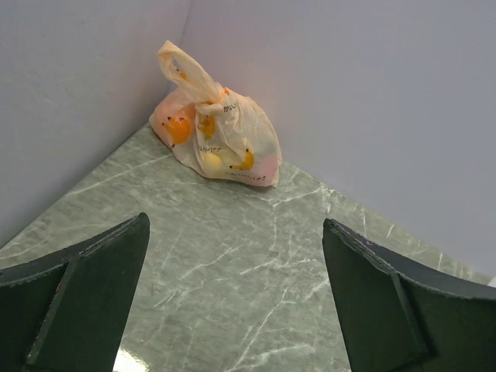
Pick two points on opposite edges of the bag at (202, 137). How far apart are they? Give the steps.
Real size ≈ 17.8 cm
Edge pixels: (184, 164), (235, 92)
Size in pixels = √((235 − 184)² + (164 − 92)²) = 88 px
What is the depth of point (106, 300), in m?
0.11
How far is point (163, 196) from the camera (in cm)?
54.9
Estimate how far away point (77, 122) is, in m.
0.45
